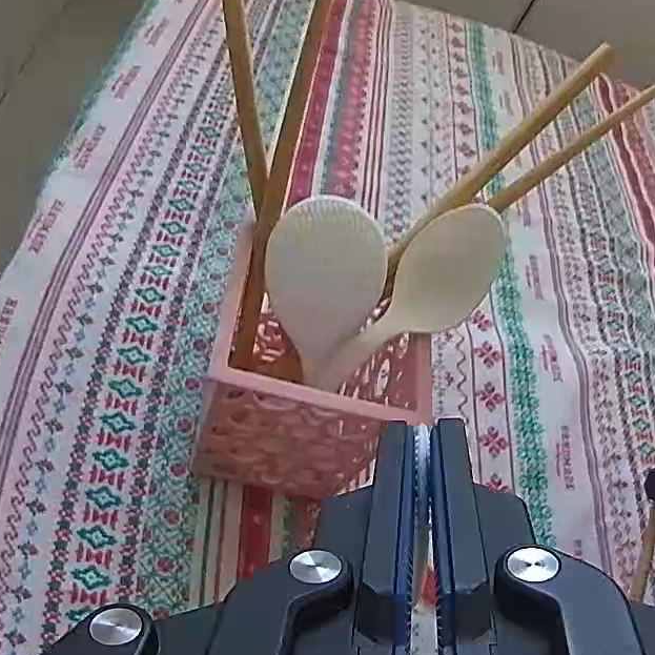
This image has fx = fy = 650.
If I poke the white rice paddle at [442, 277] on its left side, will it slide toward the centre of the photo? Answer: No
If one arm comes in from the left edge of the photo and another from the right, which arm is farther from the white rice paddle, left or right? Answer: Left
